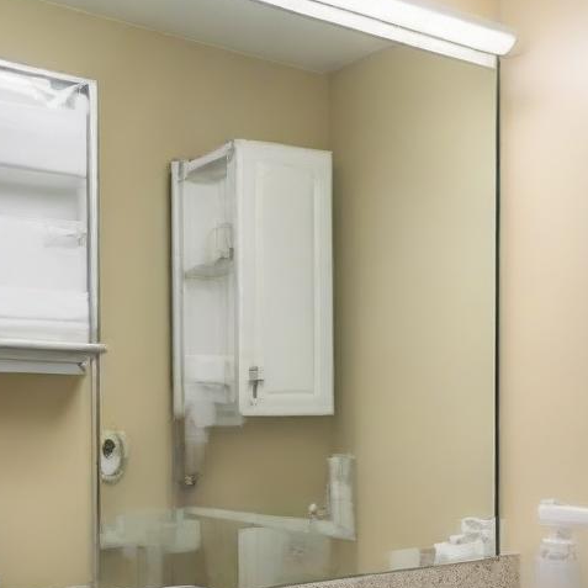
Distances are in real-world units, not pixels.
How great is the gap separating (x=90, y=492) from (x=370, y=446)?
2.04 feet

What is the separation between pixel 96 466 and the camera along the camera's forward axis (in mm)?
1875

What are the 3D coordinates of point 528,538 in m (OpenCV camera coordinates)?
(0.52, 0.55, 2.41)

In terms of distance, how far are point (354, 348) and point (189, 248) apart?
426 millimetres

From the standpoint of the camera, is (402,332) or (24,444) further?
(402,332)

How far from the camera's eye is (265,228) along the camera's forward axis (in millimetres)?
2160

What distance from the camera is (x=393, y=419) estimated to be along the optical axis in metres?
2.29

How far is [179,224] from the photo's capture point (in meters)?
2.02

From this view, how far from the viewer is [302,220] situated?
221 centimetres

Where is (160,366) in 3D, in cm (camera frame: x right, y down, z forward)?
(-23, 13, 197)

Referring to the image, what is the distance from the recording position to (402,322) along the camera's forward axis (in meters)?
2.33

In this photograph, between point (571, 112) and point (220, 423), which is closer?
point (220, 423)

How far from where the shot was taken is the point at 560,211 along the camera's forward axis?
240cm

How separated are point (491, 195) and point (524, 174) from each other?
0.29 feet

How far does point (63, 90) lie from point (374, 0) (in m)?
0.70

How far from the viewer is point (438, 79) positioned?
7.96ft

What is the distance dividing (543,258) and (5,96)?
118 centimetres

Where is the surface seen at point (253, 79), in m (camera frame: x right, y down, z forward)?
(-0.07, -0.40, 2.16)

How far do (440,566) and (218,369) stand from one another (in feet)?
2.26

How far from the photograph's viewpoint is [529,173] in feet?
8.14
